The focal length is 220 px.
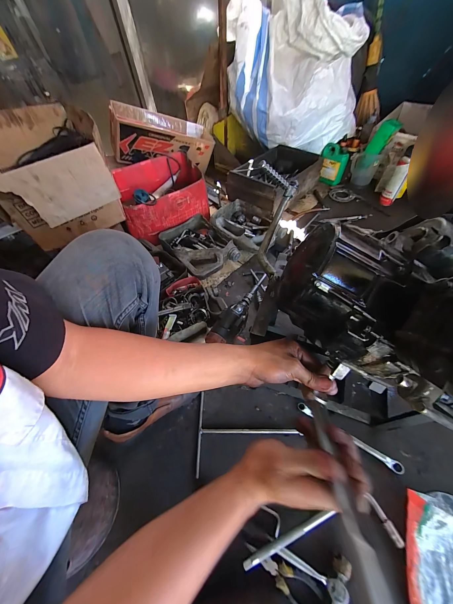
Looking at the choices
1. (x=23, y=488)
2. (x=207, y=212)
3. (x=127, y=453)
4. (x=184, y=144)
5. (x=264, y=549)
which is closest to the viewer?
(x=23, y=488)

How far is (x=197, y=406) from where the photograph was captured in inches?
25.08

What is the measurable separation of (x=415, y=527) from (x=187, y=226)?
1.117 metres

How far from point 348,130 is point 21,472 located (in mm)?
1617

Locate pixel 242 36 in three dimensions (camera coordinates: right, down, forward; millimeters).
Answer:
(68, -1157, 973)

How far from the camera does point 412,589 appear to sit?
16.86 inches

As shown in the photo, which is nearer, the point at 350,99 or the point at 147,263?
the point at 147,263

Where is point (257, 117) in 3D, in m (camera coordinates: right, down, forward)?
(0.155, -0.912, 1.106)

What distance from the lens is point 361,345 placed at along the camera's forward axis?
26.3 cm

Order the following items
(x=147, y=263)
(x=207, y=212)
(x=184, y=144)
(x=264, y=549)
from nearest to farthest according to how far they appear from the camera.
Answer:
(x=147, y=263) → (x=264, y=549) → (x=207, y=212) → (x=184, y=144)

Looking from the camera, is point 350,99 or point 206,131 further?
point 206,131

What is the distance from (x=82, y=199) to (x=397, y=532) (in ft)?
3.534

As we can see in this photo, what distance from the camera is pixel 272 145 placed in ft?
3.939

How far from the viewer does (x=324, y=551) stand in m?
0.452

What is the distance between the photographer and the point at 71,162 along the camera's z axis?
22.10 inches

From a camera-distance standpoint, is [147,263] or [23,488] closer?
[23,488]

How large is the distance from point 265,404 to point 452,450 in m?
0.443

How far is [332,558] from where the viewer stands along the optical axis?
1.466 ft

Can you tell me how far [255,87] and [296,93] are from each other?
0.186 metres

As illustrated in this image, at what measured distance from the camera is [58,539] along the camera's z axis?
0.819 ft

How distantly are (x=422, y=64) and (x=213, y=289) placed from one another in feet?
5.519

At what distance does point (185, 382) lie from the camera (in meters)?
0.312

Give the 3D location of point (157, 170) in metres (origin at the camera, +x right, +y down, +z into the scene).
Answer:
(-0.333, -0.636, 1.085)
